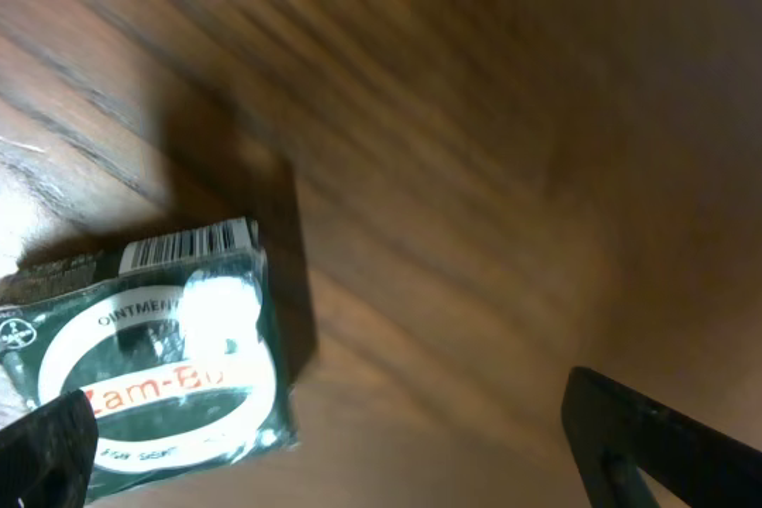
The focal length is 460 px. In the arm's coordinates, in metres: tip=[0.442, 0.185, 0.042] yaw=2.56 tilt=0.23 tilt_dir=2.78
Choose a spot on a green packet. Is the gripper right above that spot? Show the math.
Green packet: at (137, 323)
Where the gripper would land: (281, 308)
Gap right in the picture ≈ -0.036 m
Gap up in the picture ≈ 0.013 m (as if seen from straight overhead; perspective puts the point's pixel below the landing spot)
Picture right, in the arm's axes = (cos(yaw), sin(yaw)) = (cos(2.56), sin(2.56)) = (-0.836, 0.549)
Picture up, in the arm's axes = (-sin(yaw), cos(yaw)) = (-0.549, -0.836)
Move = gap right × picture right + gap up × picture up = -0.036 × (-0.836, 0.549) + 0.013 × (-0.549, -0.836) = (0.023, -0.031) m
New position = tip + move = (0.442, 0.185) + (0.023, -0.031) = (0.465, 0.154) m
Distance to move = √(0.023² + (-0.031)²) = 0.039 m
Lined up (within 0.02 m)? 0.039 ≥ 0.02, so no
